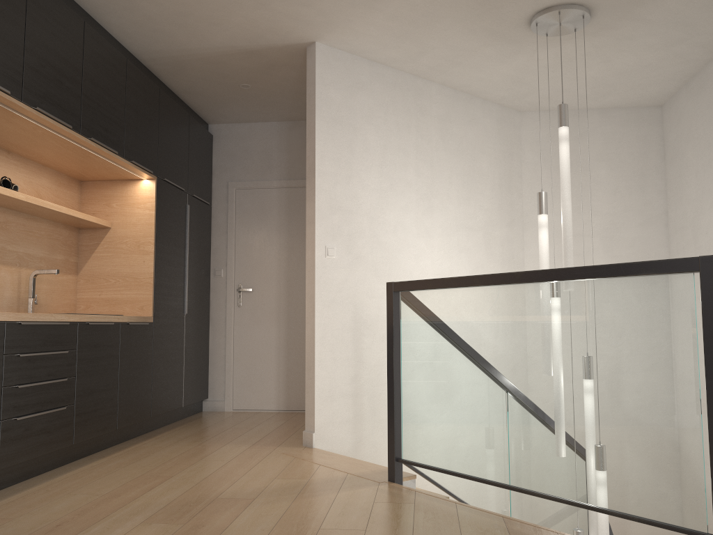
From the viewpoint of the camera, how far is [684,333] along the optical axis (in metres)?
2.05

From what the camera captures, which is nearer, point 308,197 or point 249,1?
point 249,1

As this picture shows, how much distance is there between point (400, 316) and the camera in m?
3.17

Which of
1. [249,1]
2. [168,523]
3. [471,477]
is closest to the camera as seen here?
[168,523]

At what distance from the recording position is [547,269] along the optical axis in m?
2.45

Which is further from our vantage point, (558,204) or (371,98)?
(558,204)

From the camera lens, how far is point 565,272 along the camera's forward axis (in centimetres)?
239

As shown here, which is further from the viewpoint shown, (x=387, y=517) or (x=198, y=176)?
(x=198, y=176)

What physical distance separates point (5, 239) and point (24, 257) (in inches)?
8.0

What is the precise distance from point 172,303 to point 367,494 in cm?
265

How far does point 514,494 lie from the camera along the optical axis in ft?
12.0

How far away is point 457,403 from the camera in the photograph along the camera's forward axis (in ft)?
9.21

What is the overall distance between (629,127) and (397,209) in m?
2.45

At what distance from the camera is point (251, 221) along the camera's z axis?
578 centimetres

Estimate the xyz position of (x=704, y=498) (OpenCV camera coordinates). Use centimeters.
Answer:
(111, 74, 198)

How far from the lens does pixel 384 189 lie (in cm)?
448

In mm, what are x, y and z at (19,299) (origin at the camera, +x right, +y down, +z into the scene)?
(-2159, 207, 3952)

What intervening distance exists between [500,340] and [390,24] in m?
2.32

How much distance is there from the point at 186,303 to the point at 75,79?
211 cm

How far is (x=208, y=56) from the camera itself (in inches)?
174

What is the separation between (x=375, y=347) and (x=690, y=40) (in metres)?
3.00

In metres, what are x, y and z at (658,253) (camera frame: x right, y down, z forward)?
(2.62, -0.12, 5.35)

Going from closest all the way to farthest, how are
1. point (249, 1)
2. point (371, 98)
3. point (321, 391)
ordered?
point (249, 1) → point (321, 391) → point (371, 98)
